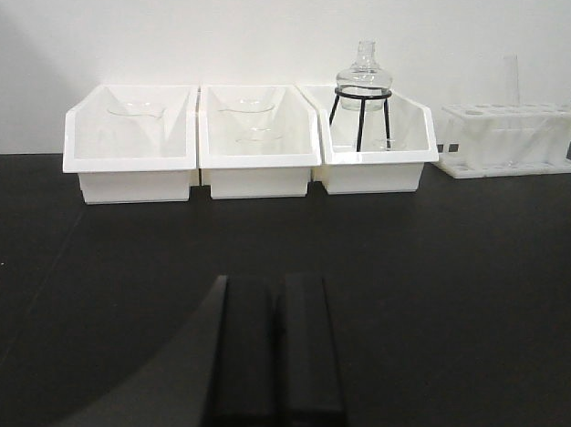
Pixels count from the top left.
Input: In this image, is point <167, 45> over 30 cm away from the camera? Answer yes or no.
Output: yes
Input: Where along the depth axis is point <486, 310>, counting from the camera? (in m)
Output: 0.407 m
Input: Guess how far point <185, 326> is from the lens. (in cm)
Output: 9.1 cm
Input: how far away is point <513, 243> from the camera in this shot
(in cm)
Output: 51.7 cm
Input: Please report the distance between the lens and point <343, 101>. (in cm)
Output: 63.0 cm
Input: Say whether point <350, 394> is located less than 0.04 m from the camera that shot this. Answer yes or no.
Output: no
